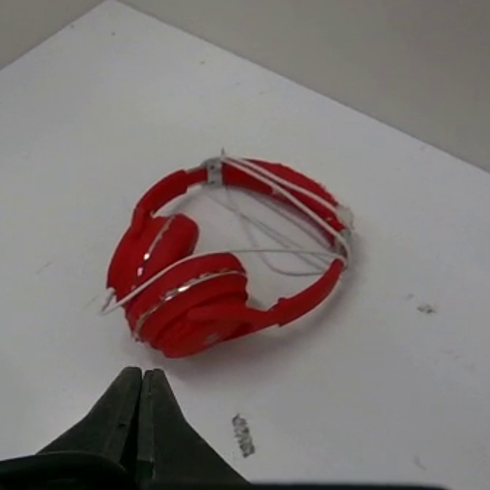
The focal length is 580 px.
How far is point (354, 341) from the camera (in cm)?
42.4
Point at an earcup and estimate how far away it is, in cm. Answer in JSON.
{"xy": [212, 278], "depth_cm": 39.0}
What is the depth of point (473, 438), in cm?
37.1
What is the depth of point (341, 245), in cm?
44.4
